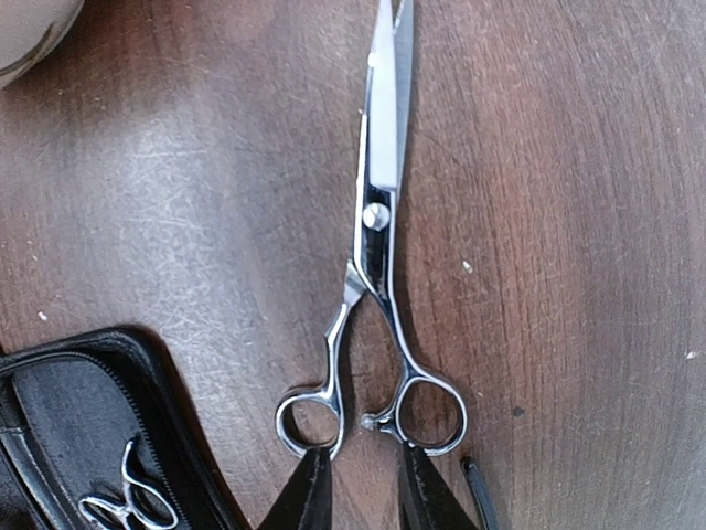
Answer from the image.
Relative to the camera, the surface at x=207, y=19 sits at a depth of 4in.
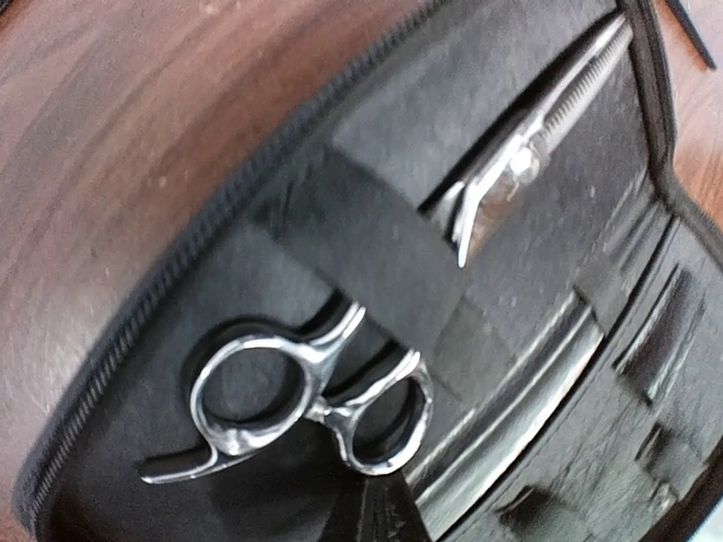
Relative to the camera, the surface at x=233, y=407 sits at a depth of 3in.
